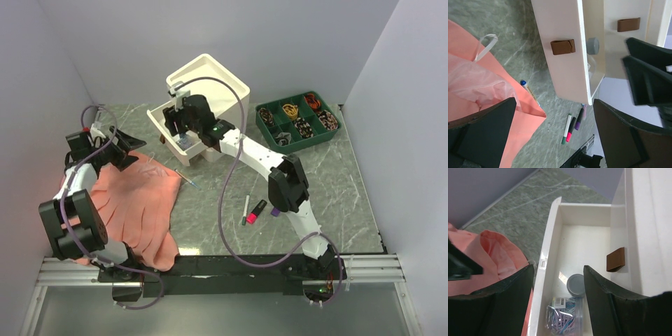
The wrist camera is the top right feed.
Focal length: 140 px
Laterally, the pen at pixel [527, 88] lies away from the gripper tips by seven centimetres to the left.
Looking down the gripper's axis, the fingertips are behind the pen at pixel [527, 88] by eleven centimetres.
